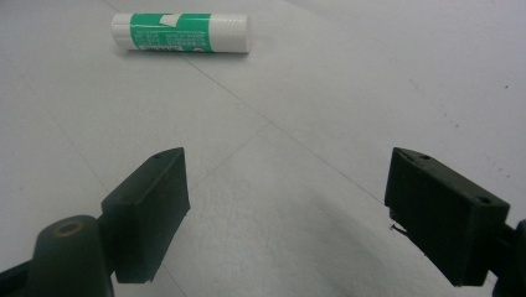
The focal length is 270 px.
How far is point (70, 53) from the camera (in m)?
0.209
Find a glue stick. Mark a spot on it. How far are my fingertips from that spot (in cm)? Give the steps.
Where the fingertips would meet: at (283, 164), depth ≈ 11.2 cm
Glue stick: at (186, 32), depth ≈ 18.3 cm
Ahead = object depth − fingertip depth = 18.3 − 11.2 = 7.1 cm
Right of the fingertips ≈ -6.0 cm
Down from the fingertips ≈ -8.5 cm
Straight-line distance = √(ahead² + right² + down²) = √(7.1² + (-6.0)² + (-8.5)²) = 12.6 cm
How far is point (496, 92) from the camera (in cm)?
16.9
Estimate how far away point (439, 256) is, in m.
0.073
